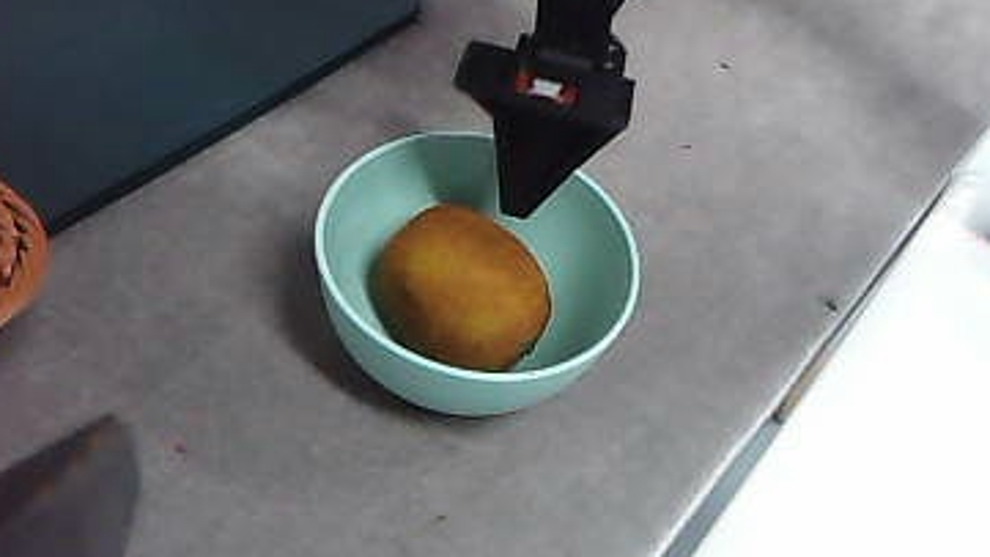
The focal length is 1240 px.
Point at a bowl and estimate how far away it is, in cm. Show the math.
Location: (596, 281)
Edges: (315, 215), (615, 337)
Apparent size = sqrt((615 - 315)^2 + (337 - 215)^2) = 324 px
Physical size: about 11.8 cm
Depth = focal length * physical size / apparent size = 1240 * 11.8 / 324 = 45.2 cm
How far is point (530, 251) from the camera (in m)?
0.510
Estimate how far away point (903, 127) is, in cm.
67.0
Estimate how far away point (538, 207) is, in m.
0.507
